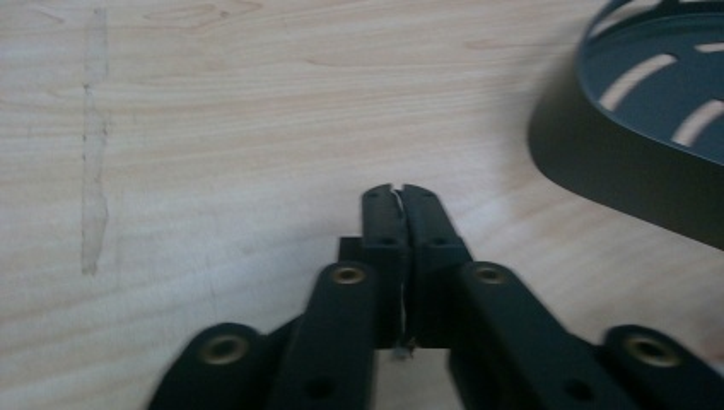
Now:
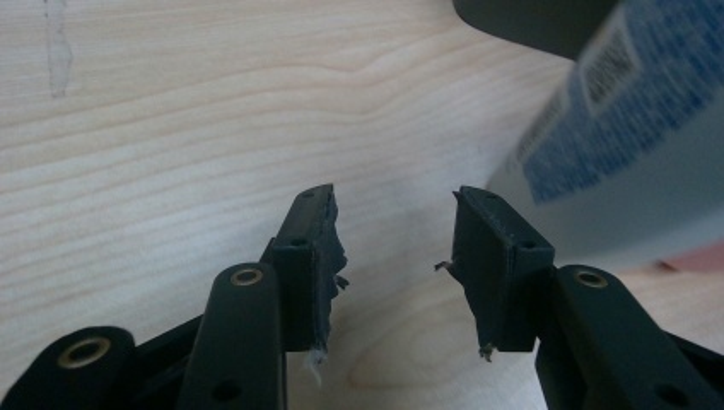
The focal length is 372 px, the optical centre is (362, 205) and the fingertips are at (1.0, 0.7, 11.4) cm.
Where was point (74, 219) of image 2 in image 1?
out of view
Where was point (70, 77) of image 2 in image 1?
[104, 244]
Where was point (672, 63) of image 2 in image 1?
out of view
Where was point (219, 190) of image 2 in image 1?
out of view
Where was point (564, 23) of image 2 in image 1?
[666, 197]
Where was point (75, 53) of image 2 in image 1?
[111, 211]
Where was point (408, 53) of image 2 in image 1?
[483, 218]
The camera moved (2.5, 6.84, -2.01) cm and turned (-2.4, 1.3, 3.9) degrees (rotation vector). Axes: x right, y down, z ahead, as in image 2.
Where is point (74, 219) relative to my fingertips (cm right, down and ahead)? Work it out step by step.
Same point in image 1: out of view, so can't triangulate
Estimated depth ≈ 12.6 cm
Right of the camera = (x - centre x) · depth / focal length = (74 - 362) · 12.6 / 372 = -9.8 cm
Down from the camera = (y - centre y) · depth / focal length = (219 - 205) · 12.6 / 372 = 0.5 cm
Offset = (right, down, depth) - fingertips = (-9.8, 0.5, 12.6) - (1.0, 0.7, 11.4) = (-10.8, -0.2, 1.2) cm
If I closed now, would that point be between the fingertips? no
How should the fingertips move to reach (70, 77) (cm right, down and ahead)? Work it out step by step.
Same point in image 1: (104, 244)
Lens distortion: small
Corrected for the turn = (104, 244) rotated by (2.4, -1.3, -3.9) degrees = (95, 247)
Disparity in y = 247 - 77 = 170 px
Pixels from centre = 247 - 205 = 42 px
Depth = (focal length · move down - pixels from centre · move ahead) / disparity = (372 · 6.84 - 42 · (-2.01)) / 170 = (2544.48 - (-84.42)) / 170 = 2628.9 / 170 = 15.5 cm
Right of the camera ≈ -12.3 cm
Down from the camera ≈ -5.4 cm
Offset = (right, down, depth) - fingertips = (-12.3, -5.4, 15.5) - (1.0, 0.7, 11.4) = (-13.3, -6.1, 4.1) cm
If I closed now, would that point be between the fingertips? no
